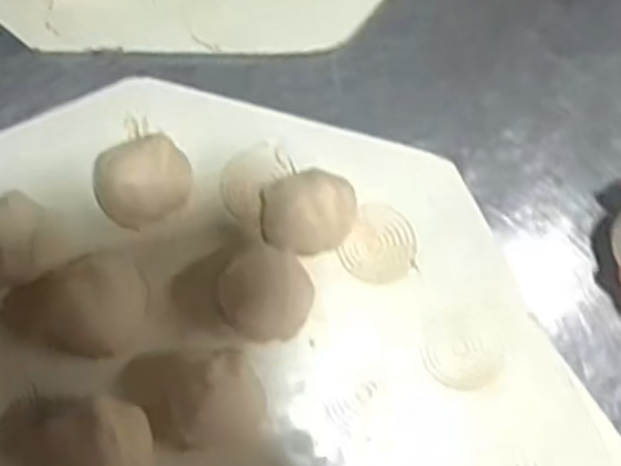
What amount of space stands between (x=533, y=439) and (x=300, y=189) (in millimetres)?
177

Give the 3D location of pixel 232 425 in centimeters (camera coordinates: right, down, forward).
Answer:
(-4.0, 9.6, 43.1)

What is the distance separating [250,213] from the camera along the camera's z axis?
0.465m

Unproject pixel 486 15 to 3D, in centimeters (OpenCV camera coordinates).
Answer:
(10.5, -13.1, 51.7)

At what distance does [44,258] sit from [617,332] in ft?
1.016

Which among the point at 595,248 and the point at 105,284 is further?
the point at 595,248

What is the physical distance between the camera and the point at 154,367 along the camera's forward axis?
433 mm

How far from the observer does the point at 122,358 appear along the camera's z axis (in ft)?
1.431

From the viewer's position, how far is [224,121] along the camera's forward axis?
1.590ft

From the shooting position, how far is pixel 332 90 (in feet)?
1.659

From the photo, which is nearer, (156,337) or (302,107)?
(156,337)

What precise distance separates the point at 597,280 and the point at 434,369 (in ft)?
0.346

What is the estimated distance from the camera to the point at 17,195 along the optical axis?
0.448 m

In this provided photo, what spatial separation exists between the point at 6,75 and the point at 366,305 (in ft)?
0.824

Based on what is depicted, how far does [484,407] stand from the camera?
1.512 feet

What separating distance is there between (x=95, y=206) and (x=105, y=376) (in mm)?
93

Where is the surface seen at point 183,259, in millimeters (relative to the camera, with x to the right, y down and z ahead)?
(-69, 14, 456)

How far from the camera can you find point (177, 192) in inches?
17.86

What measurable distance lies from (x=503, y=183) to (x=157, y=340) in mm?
213

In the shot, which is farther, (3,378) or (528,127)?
(528,127)

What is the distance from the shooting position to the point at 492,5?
518mm
